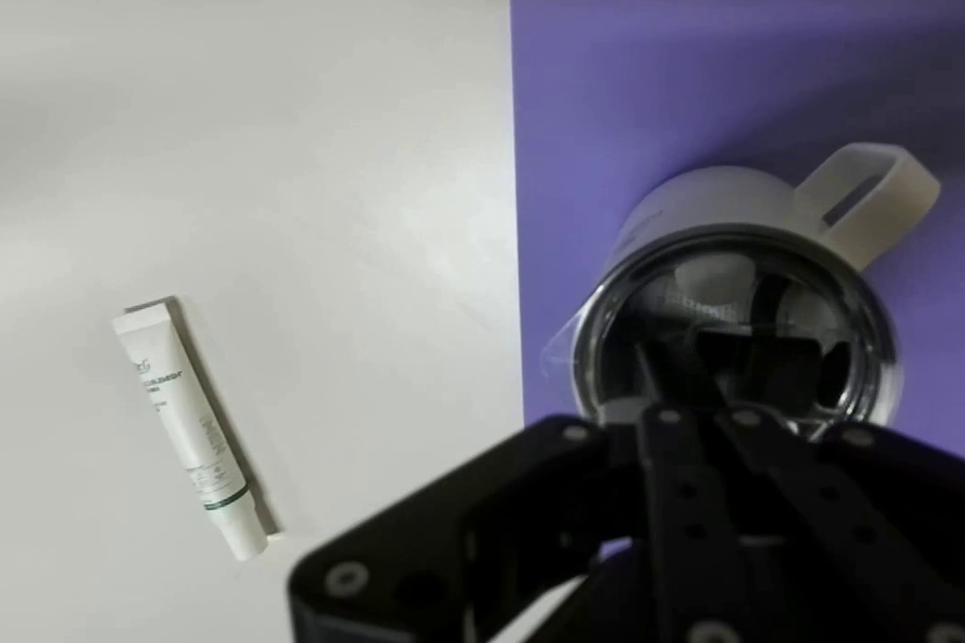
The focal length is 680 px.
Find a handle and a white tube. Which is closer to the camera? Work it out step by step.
Handle: pixel (887, 200), depth ~ 17.3 cm
White tube: pixel (190, 422), depth ~ 34.2 cm
Depths: 17.3 < 34.2
Answer: handle
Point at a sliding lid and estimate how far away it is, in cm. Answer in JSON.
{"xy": [721, 282], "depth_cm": 18.1}
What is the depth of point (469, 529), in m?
0.095
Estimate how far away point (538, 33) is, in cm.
25.5
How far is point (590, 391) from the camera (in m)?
0.193
